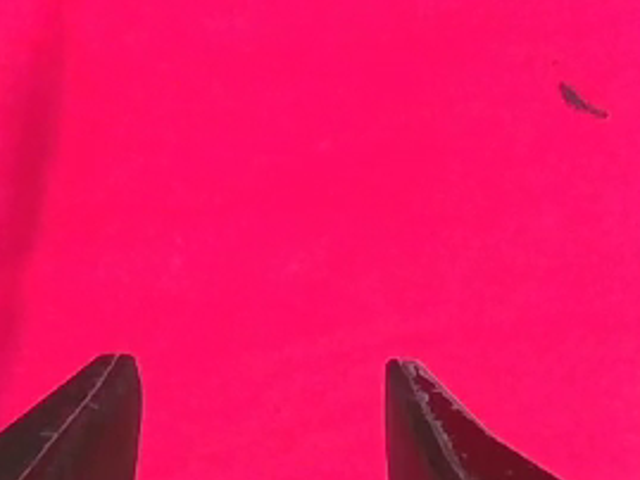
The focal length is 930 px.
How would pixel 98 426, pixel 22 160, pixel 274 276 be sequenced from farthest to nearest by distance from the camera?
pixel 274 276 → pixel 22 160 → pixel 98 426

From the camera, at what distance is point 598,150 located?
0.905 ft

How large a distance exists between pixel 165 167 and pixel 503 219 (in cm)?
10.0

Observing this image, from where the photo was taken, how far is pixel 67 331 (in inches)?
9.85

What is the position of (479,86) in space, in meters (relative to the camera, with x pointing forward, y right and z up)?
(0.263, 0.045, 0.044)

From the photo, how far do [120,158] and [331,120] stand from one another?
0.190 feet

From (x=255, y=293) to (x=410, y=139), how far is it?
61 mm

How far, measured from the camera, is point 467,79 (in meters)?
0.261

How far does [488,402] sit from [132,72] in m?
0.145

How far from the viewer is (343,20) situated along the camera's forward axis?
0.817ft

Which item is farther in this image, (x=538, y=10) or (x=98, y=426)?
(x=538, y=10)

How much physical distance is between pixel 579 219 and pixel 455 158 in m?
0.045

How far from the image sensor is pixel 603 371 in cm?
29.3

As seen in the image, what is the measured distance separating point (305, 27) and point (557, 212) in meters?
0.094

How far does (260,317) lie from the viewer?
26.2cm

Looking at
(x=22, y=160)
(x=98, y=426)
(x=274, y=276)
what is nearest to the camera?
(x=98, y=426)

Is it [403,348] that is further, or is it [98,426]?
[403,348]

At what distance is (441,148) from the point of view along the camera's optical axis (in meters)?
0.264

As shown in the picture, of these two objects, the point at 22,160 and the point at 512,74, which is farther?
the point at 512,74

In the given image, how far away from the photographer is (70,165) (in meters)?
0.241

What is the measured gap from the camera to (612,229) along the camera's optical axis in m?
0.283

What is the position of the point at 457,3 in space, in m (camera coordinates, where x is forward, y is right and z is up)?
(0.256, 0.038, 0.066)

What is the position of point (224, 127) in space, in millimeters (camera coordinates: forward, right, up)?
(248, -26, 30)
